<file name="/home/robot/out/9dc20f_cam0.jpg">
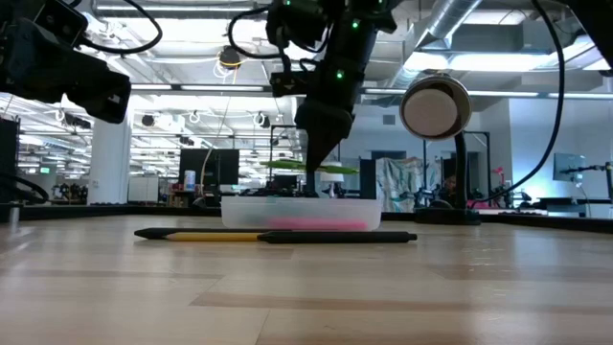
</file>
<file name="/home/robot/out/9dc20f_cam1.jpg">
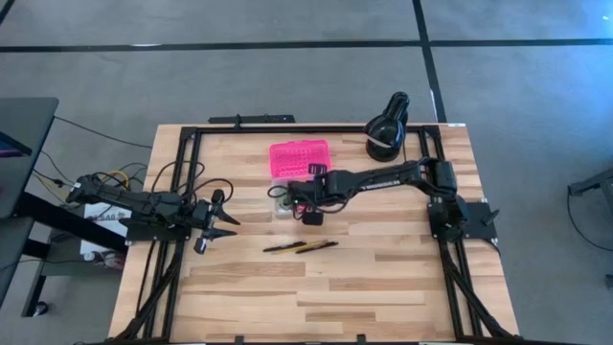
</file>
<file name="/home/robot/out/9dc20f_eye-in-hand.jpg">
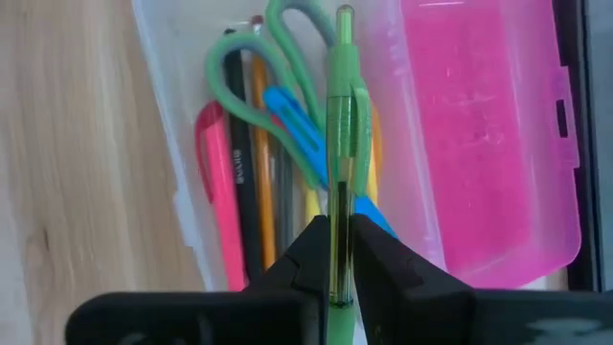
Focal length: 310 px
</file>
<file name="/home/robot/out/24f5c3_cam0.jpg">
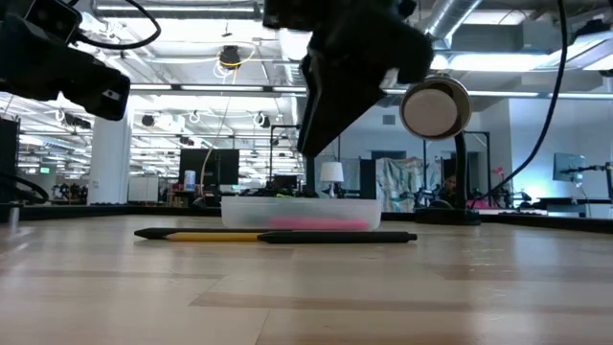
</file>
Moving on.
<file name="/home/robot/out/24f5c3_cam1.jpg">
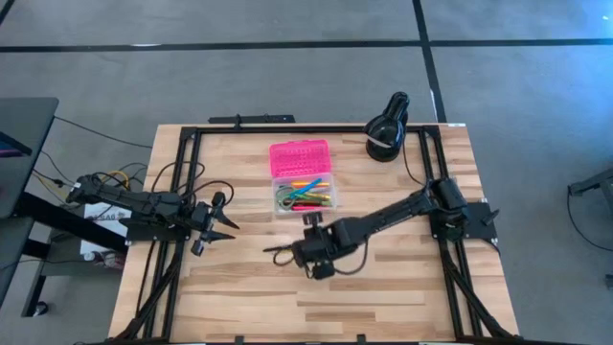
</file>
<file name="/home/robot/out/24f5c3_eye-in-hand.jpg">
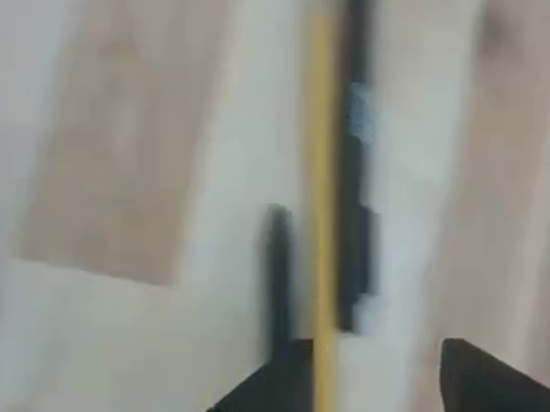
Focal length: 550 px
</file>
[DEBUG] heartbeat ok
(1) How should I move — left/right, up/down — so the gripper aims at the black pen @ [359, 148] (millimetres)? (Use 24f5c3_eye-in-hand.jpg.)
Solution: left 0, up 28
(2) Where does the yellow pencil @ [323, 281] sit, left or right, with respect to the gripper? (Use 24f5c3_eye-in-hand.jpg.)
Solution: left
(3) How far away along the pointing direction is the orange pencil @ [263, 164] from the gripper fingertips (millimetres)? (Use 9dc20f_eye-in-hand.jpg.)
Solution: 62
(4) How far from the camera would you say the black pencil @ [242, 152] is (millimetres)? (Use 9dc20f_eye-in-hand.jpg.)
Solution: 161
